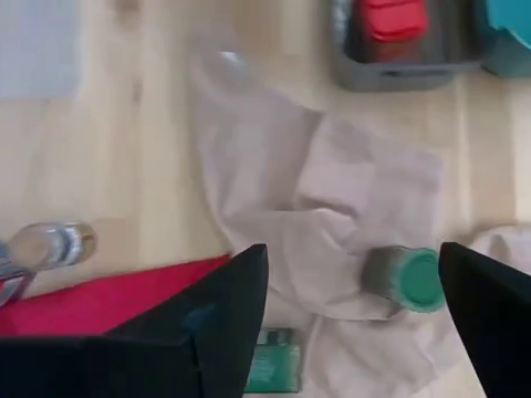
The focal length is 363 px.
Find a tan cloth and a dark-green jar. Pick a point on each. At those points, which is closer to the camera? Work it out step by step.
Tan cloth: pixel (343, 188), depth ≈ 34.5 cm
Dark-green jar: pixel (404, 278), depth ≈ 25.3 cm
Comparison: 25.3 < 34.5
Closer to the camera: dark-green jar
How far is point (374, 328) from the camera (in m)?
0.342
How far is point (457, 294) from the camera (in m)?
0.095
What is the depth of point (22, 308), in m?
0.295
